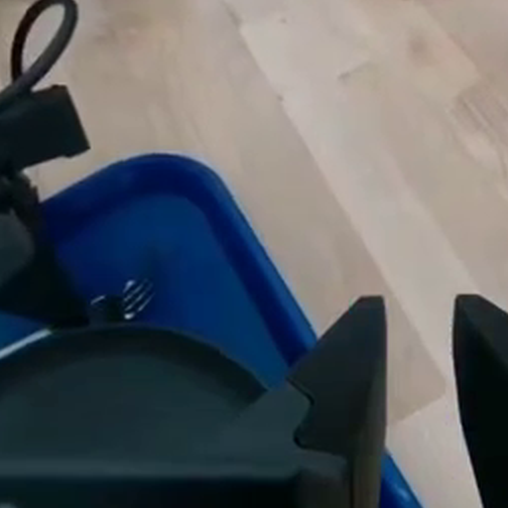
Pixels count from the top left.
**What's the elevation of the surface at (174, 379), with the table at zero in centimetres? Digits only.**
1.8

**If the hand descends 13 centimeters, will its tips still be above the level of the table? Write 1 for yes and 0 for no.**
1

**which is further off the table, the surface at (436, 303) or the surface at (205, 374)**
surface at (205, 374)

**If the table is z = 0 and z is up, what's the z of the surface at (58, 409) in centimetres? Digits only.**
1.9

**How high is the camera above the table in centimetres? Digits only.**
35.6

